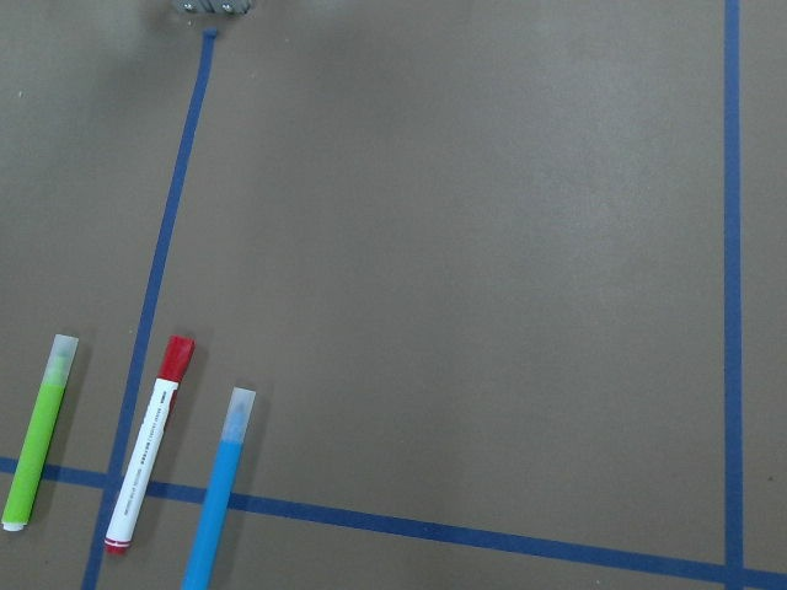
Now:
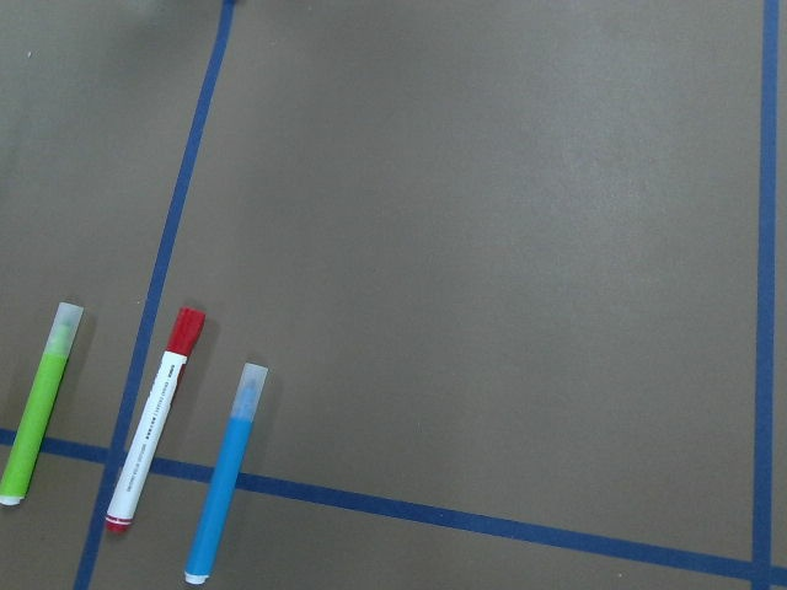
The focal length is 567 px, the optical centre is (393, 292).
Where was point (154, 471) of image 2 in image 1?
[150, 494]
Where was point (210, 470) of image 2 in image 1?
[203, 491]
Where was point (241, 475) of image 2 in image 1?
[233, 495]
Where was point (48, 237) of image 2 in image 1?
[43, 271]
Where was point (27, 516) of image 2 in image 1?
[30, 542]
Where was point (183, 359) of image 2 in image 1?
[175, 385]
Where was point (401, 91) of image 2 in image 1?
[377, 118]
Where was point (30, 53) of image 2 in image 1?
[21, 93]
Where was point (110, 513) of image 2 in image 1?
[109, 536]
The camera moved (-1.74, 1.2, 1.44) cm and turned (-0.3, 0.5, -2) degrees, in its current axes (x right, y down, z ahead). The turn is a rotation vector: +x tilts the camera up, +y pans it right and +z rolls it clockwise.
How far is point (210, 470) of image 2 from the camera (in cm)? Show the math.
Same point in image 1: (203, 491)
Lens distortion: small
Corrected for the turn = (203, 491) rotated by (0.3, -0.5, 2) degrees = (191, 481)
Parallax in x = 191 - 210 = -19 px
Pixels from centre = 191 - 393 = -202 px
Depth = (focal length * move right - pixels from centre * move ahead) / parallax = (567 * (-1.74) - (-202) * 1.44) / (-19) = (-986.58 - (-290.88)) / (-19) = -695.7 / (-19) = 36.6 cm
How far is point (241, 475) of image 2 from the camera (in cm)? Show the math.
Same point in image 1: (233, 495)
Lens distortion: small
Corrected for the turn = (233, 495) rotated by (0.3, -0.5, 2) degrees = (221, 486)
Parallax in x = 221 - 241 = -20 px
Pixels from centre = 221 - 393 = -172 px
Depth = (focal length * move right - pixels from centre * move ahead) / parallax = (567 * (-1.74) - (-172) * 1.44) / (-20) = (-986.58 - (-247.68)) / (-20) = -738.9 / (-20) = 36.9 cm
